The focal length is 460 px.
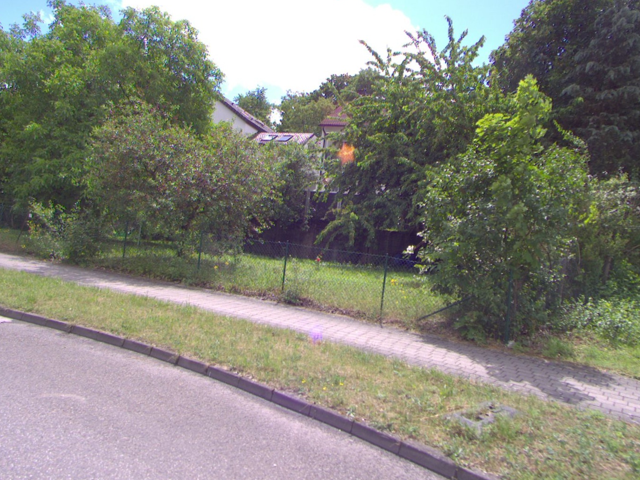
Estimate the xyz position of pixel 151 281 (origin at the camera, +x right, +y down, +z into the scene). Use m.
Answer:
(-4.07, 0.97, 11.08)

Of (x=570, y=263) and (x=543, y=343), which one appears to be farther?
(x=570, y=263)

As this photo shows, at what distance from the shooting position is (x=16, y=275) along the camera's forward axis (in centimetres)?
912

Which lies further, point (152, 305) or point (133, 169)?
point (133, 169)

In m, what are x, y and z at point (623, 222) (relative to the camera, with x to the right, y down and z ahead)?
(8.33, -0.44, 12.93)

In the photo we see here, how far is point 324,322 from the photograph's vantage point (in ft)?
27.4

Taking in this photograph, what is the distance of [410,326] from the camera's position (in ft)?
28.7

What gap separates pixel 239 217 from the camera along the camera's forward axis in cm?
1409

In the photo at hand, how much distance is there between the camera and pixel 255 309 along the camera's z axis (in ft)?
29.0

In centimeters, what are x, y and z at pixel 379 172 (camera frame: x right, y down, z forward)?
(227, -248, 1797)

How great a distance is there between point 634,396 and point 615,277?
6731 mm

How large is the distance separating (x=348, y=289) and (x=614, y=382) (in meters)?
5.81

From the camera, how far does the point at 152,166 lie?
11977 millimetres

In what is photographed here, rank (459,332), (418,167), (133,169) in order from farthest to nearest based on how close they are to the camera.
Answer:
(418,167) > (133,169) > (459,332)

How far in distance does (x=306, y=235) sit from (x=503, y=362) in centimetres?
1964

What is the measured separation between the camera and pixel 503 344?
8.01m

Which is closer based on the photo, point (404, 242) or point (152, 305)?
point (152, 305)

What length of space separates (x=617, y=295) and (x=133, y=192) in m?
12.1

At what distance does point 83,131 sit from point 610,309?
1779 cm

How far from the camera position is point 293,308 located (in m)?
9.57

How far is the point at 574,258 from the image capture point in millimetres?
10647

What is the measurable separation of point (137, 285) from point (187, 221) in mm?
2949

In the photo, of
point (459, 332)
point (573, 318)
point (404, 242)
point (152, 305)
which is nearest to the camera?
point (152, 305)
